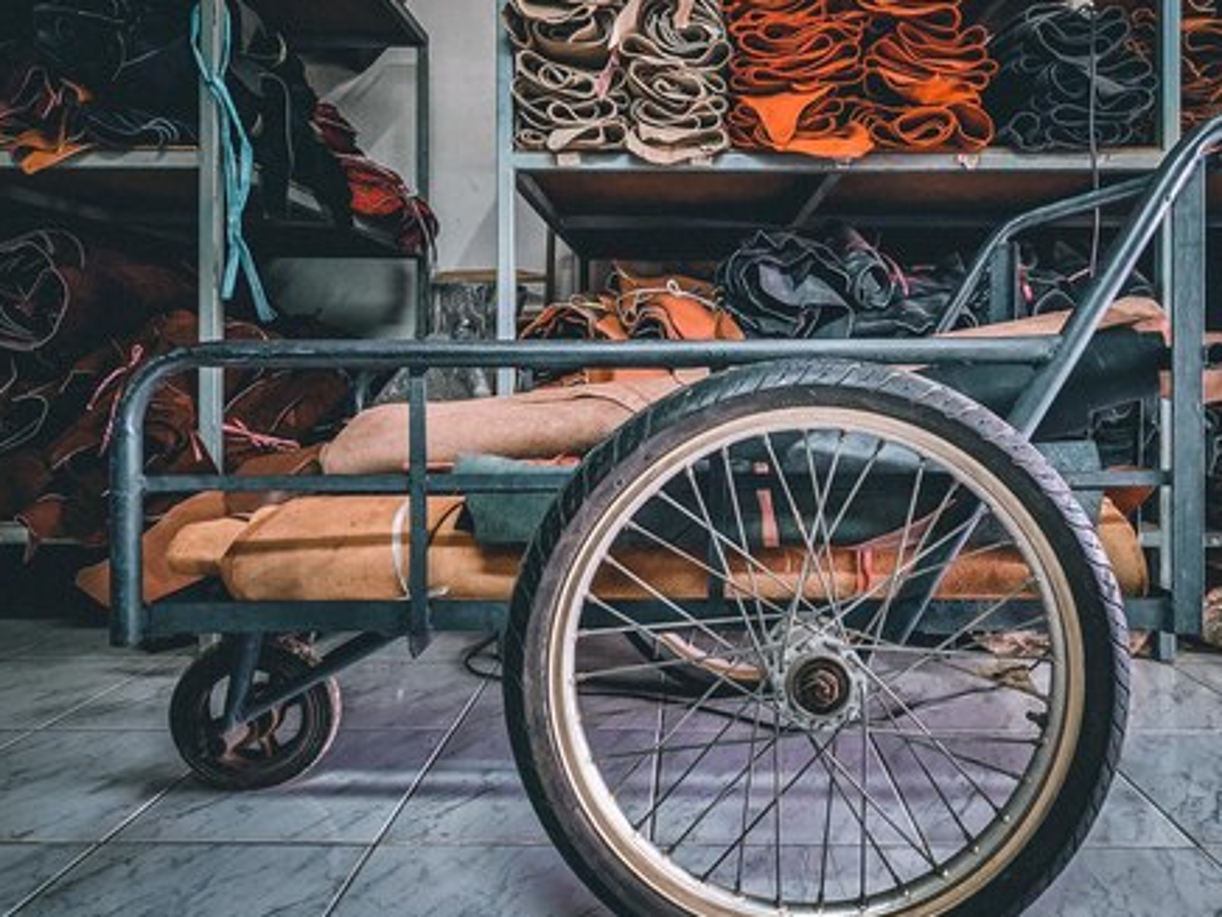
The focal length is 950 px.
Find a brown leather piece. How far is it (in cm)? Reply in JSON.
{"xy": [486, 573], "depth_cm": 95.1}
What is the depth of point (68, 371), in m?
1.77
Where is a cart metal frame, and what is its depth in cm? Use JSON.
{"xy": [503, 351], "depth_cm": 89.9}
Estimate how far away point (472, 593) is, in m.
0.95
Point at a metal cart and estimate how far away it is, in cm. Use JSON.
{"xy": [763, 612], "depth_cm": 96.5}
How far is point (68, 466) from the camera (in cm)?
170.4
